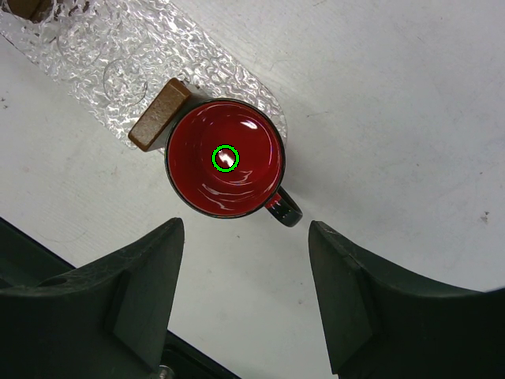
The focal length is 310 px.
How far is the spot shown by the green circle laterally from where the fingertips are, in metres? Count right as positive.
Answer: -0.022
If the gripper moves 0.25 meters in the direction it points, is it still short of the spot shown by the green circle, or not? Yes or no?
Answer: No.
